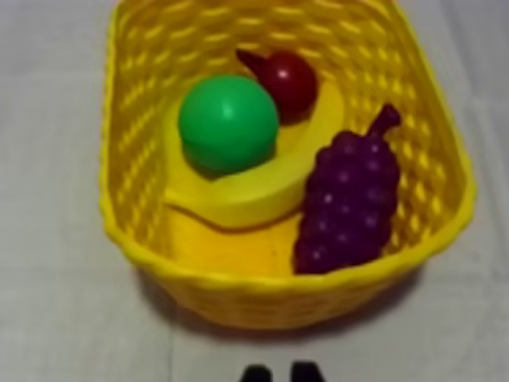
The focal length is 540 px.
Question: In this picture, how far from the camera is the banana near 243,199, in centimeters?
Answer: roughly 31.3 cm

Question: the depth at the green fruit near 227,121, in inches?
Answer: roughly 12.1 in

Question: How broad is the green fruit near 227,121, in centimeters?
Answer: roughly 6.1 cm

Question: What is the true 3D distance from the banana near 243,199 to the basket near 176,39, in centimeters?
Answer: roughly 12.3 cm

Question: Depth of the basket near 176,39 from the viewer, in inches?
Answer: roughly 12.9 in

